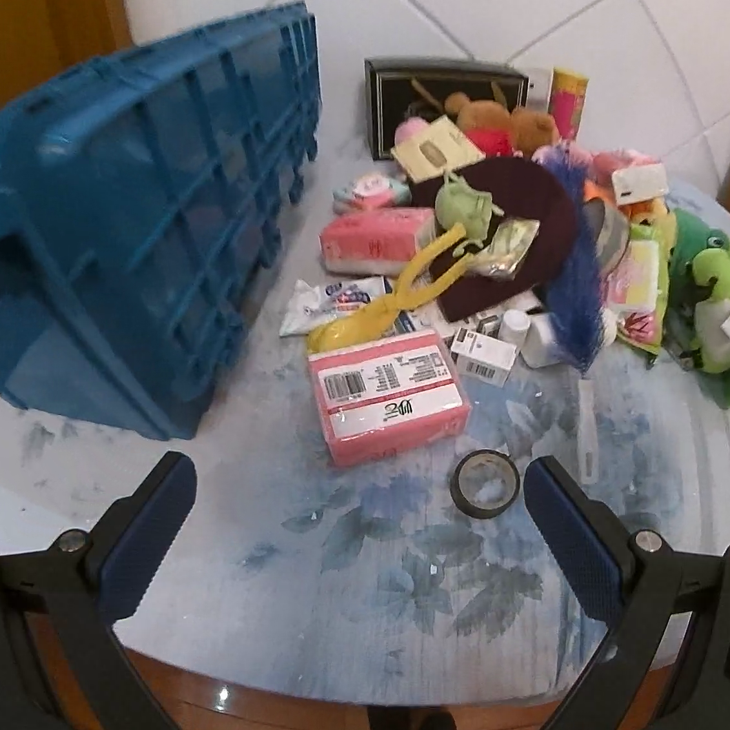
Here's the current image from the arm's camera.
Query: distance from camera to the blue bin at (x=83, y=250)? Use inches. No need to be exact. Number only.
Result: 6
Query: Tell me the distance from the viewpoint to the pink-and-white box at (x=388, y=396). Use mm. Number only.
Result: 308
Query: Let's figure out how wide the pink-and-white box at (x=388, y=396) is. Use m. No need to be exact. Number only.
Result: 0.12
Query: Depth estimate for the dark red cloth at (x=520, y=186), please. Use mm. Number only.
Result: 408
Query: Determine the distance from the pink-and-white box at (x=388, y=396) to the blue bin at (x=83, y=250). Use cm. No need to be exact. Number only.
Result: 24
